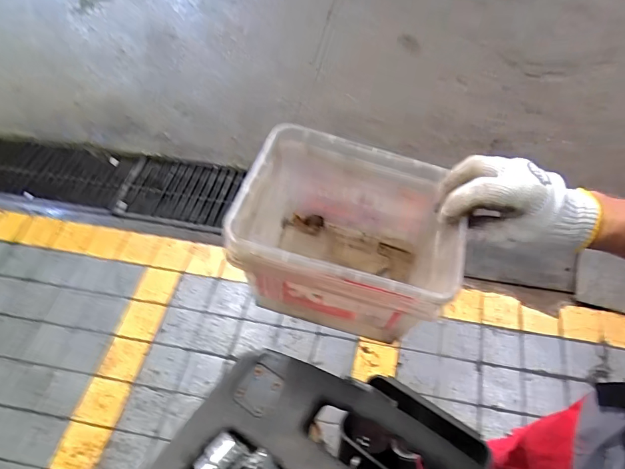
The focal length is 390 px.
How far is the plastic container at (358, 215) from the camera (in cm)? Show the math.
Edge pixels: (226, 212), (462, 281)
Actual size ≈ 25.4 cm
Size in the image = √((462 - 226)² + (281 - 212)²) = 246 px
Depth = focal length · actual size / size in the image = 390 · 25.4 / 246 = 40.3 cm
